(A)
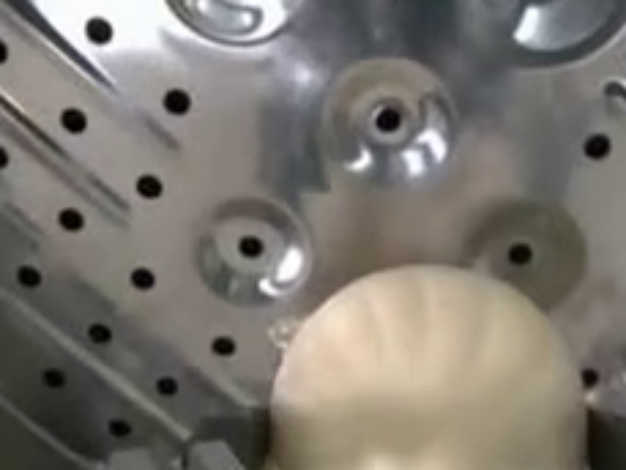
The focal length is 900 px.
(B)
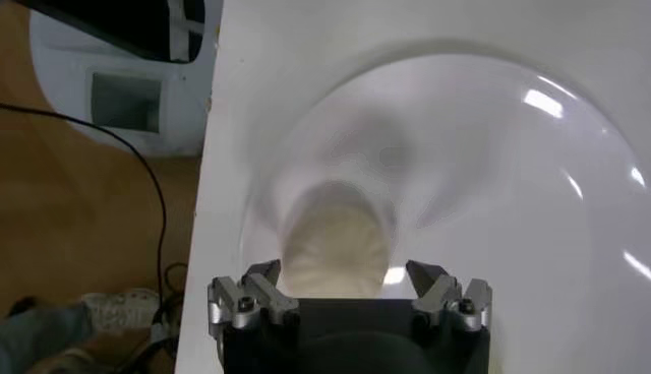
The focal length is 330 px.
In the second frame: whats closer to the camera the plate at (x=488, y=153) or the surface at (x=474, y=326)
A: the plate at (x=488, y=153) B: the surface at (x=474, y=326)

B

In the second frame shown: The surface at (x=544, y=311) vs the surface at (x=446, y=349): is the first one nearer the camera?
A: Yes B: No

B

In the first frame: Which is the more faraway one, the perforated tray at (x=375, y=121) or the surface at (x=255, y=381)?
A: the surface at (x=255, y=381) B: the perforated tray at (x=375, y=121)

A

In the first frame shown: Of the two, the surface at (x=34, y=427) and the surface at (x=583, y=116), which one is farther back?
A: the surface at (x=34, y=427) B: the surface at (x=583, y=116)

A

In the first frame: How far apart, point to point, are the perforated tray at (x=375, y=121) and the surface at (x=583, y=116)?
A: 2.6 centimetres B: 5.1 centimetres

B

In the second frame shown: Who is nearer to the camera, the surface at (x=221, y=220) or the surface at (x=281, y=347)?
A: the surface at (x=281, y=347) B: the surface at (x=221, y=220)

A

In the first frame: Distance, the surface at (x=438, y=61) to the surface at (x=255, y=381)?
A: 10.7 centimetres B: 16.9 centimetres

A

